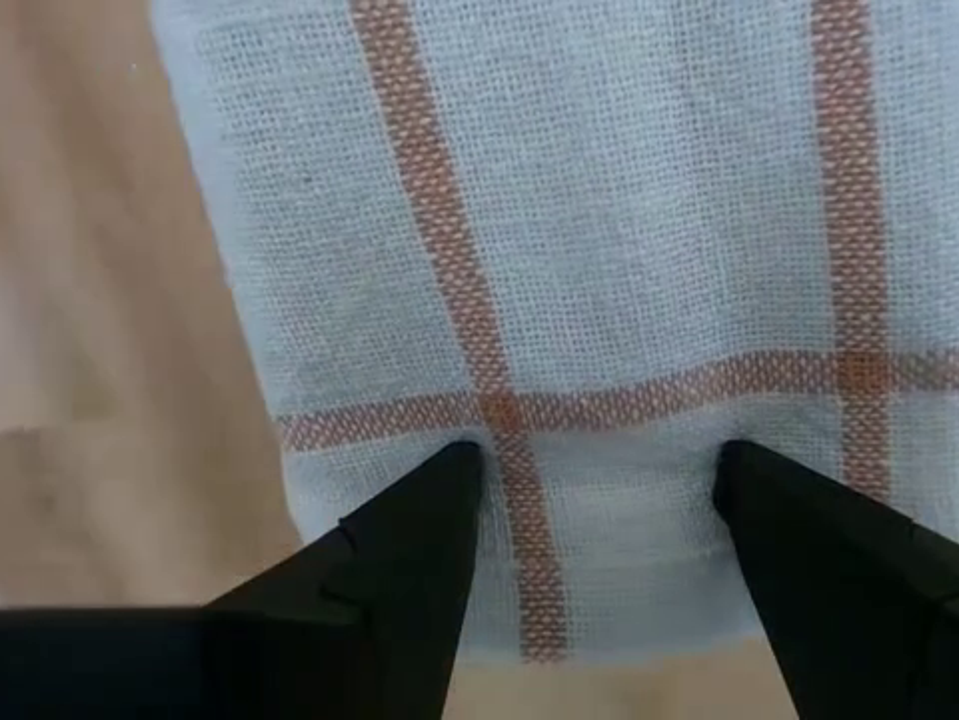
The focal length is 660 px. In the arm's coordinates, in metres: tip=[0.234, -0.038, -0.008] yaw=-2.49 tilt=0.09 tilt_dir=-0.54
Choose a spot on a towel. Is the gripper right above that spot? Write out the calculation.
Towel: pixel (594, 217)
Spot straight below the gripper: (610, 470)
Error right in the image ≈ -0.004 m
Error up in the image ≈ 0.042 m
Image right, in the arm's axes = (cos(yaw), sin(yaw)) = (cos(-2.49), sin(-2.49)) = (-0.795, -0.606)
Image up, in the arm's axes = (-sin(yaw), cos(yaw)) = (0.606, -0.795)
Move = error right * image right + error up * image up = -0.004 * (-0.795, -0.606) + 0.042 * (0.606, -0.795) = (0.029, -0.031) m
New position = tip + move = (0.234, -0.038) + (0.029, -0.031) = (0.263, -0.069) m
Length of the move = sqrt(0.029^2 + (-0.031)^2) = 0.042 m
Lined up (within 0.02 m)? 0.042 >= 0.02, so no
